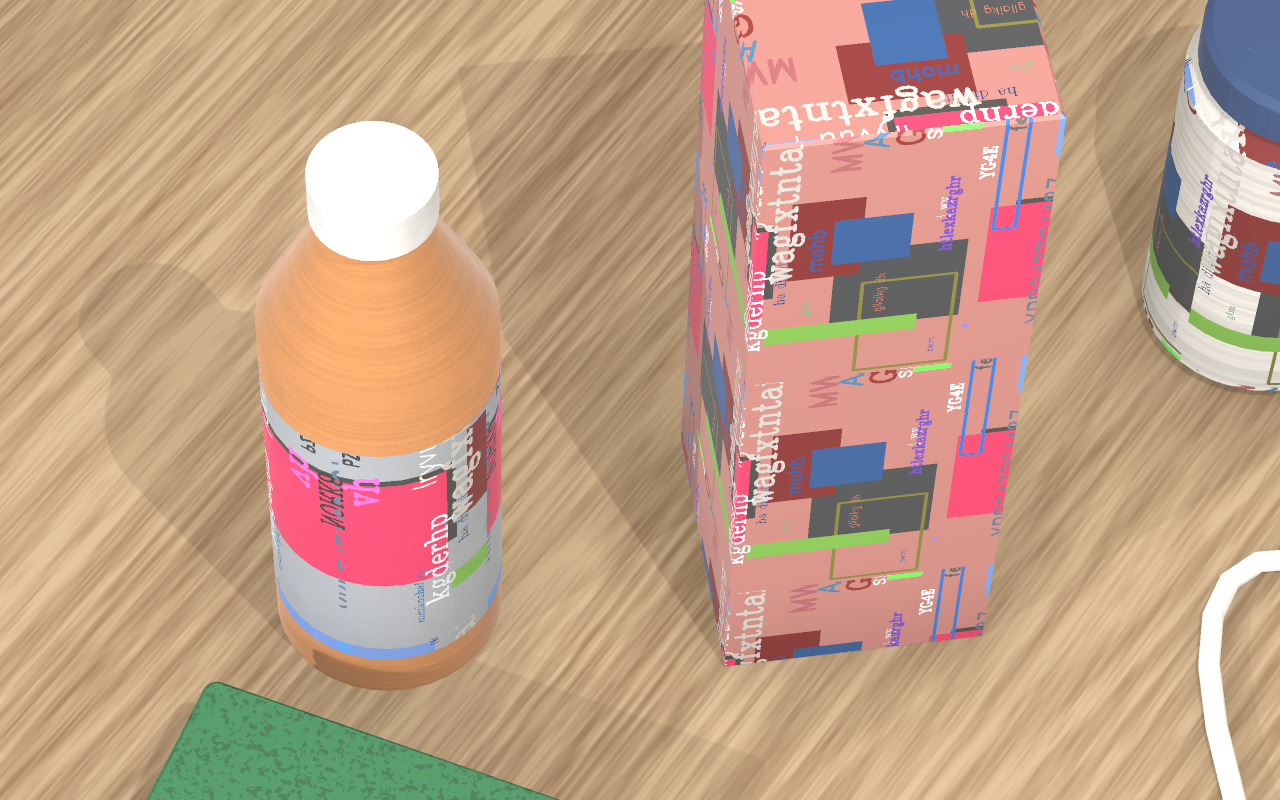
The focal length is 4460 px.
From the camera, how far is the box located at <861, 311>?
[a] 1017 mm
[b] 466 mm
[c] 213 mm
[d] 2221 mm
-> a
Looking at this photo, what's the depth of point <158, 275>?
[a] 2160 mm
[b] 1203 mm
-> b
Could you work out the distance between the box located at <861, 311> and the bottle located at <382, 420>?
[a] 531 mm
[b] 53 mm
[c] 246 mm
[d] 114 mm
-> d
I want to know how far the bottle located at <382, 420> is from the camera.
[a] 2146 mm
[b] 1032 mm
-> b
